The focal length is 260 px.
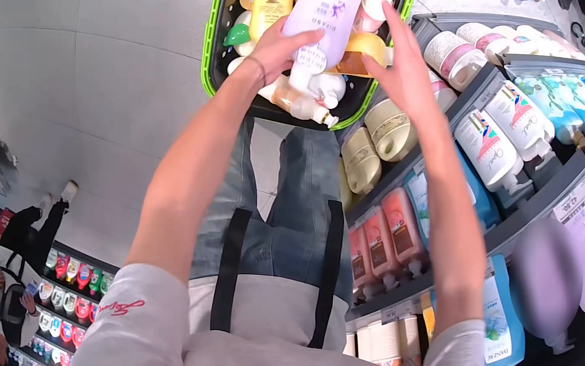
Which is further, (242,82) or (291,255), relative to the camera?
(291,255)

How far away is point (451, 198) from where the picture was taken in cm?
26.6

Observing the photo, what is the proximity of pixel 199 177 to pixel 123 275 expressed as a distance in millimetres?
133

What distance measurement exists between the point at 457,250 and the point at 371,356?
54.6cm

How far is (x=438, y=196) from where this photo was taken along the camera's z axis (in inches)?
10.97

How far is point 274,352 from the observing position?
0.677 feet

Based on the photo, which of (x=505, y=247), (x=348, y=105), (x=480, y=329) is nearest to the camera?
(x=480, y=329)

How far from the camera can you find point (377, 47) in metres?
0.39

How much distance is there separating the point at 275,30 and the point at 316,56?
79mm

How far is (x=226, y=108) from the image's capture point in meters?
0.30

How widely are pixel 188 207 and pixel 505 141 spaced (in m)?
0.60

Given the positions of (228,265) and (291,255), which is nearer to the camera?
(228,265)

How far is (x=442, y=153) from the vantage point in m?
0.27

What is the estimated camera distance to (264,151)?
1.25 m

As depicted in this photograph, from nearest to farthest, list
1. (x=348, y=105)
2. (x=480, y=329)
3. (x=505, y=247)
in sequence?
(x=480, y=329) < (x=505, y=247) < (x=348, y=105)

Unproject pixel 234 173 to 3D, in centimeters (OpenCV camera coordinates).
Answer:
(-11.6, -1.8, 49.7)

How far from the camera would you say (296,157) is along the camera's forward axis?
2.280ft

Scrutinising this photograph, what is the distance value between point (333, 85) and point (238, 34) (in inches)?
9.24

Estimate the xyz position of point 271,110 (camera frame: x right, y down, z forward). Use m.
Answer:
(-0.043, -0.154, 0.528)

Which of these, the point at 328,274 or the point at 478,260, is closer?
the point at 478,260

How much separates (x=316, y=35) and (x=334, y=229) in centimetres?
34.9

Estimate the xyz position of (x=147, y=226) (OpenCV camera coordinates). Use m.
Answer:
(-0.137, 0.041, 0.211)

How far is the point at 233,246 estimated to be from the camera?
0.41 meters
